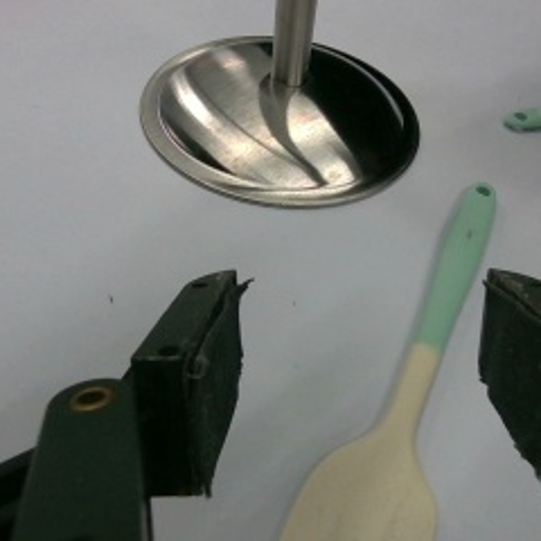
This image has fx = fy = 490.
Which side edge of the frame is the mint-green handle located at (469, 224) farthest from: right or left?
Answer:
left
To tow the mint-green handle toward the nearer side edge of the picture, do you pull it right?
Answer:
yes
